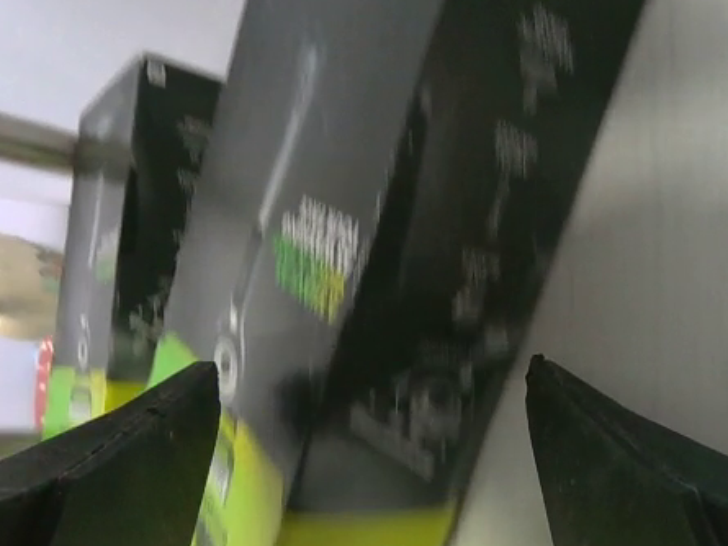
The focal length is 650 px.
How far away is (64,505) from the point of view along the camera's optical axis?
75 mm

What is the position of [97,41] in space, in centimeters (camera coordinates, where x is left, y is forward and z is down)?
(19.0, 46.3, -16.5)

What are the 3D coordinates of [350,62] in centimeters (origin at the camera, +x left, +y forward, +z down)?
(0.3, 14.5, -4.7)

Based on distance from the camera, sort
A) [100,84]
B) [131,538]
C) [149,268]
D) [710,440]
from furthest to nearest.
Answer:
[100,84], [149,268], [710,440], [131,538]

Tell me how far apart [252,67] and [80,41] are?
0.34 meters

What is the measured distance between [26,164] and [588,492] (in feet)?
1.07

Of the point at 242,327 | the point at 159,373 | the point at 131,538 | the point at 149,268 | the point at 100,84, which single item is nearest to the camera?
the point at 131,538

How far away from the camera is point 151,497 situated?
0.337 feet

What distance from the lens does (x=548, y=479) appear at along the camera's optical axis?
12.8 centimetres

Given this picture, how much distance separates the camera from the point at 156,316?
267 mm

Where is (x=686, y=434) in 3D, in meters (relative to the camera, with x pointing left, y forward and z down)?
(-0.065, 0.127, 0.033)

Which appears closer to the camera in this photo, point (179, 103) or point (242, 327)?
point (242, 327)

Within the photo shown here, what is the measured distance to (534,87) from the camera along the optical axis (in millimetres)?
140

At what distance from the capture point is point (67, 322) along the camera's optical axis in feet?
1.03

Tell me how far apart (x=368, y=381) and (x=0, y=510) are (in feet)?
0.28

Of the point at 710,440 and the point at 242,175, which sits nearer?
the point at 710,440

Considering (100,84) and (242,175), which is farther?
(100,84)

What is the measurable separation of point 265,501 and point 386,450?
0.097 ft

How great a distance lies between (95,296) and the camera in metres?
0.28

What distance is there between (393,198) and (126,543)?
0.08 meters

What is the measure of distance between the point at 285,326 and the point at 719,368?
9.2 centimetres

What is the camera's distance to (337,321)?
13.3 centimetres

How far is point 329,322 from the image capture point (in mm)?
135
